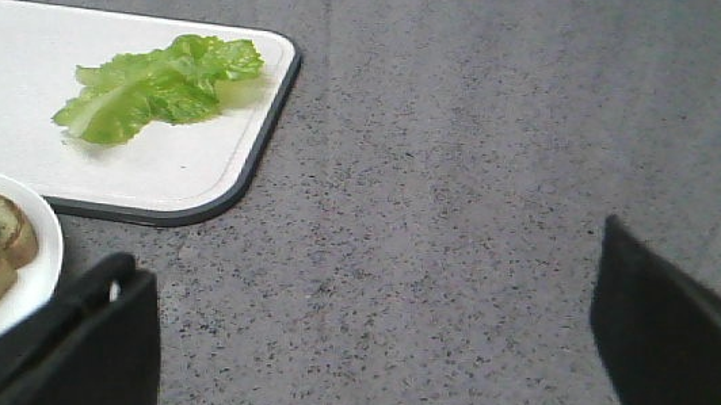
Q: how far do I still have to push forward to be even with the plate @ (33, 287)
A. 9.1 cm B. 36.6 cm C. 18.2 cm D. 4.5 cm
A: C. 18.2 cm
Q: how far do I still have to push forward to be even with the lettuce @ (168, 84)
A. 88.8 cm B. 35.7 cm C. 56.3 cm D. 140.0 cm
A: B. 35.7 cm
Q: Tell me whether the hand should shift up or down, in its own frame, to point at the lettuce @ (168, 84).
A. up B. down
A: B. down
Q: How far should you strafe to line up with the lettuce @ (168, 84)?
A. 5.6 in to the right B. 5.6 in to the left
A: B. 5.6 in to the left
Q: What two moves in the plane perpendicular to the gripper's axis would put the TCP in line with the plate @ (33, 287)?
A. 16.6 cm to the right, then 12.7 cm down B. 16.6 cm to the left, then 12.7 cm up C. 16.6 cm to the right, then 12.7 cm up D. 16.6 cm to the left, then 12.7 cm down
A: D. 16.6 cm to the left, then 12.7 cm down
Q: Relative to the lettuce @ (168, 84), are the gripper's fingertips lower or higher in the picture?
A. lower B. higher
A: A. lower
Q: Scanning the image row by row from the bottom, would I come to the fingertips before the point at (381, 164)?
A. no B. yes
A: B. yes
